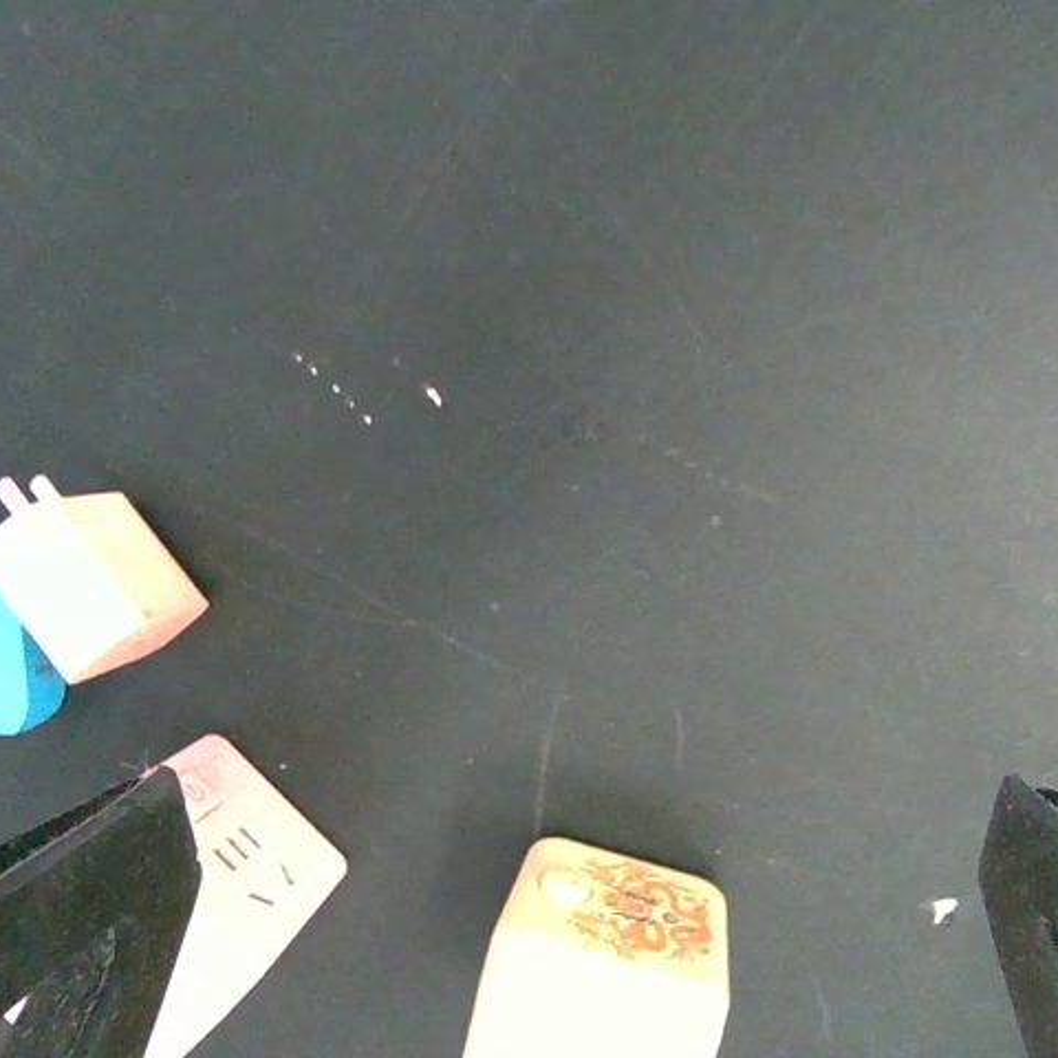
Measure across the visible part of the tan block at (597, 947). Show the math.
Real size ≈ 5.9 cm
Edges: (488, 947), (728, 947)
Size in pixels = 728 − 488 = 240 px
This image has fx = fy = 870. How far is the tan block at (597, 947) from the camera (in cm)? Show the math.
Depth = focal length × real size ÷ size in pixels = 870 × 5.9 ÷ 240 = 21.4 cm
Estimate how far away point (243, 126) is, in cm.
24.3
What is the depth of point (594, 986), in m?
0.199
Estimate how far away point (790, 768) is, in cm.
24.1
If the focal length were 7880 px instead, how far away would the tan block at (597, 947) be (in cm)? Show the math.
Depth = focal length × real size ÷ size in pixels = 7880 × 5.9 ÷ 240 = 193.7 cm
